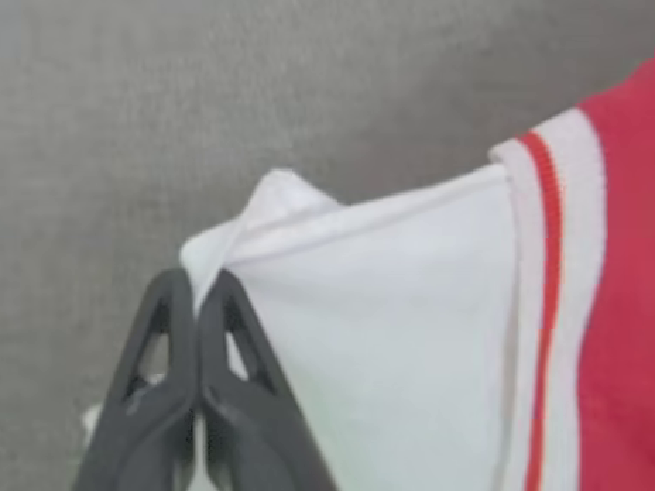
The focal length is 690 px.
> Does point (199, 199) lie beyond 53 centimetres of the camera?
No.
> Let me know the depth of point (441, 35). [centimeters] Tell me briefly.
Roughly 28.9 centimetres from the viewpoint.
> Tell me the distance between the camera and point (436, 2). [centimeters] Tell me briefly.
Around 29.6 centimetres.
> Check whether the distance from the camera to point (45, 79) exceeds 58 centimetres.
No.
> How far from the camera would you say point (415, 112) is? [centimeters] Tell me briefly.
Close to 27.2 centimetres.
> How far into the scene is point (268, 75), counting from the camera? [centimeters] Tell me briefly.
About 27.3 centimetres from the camera.
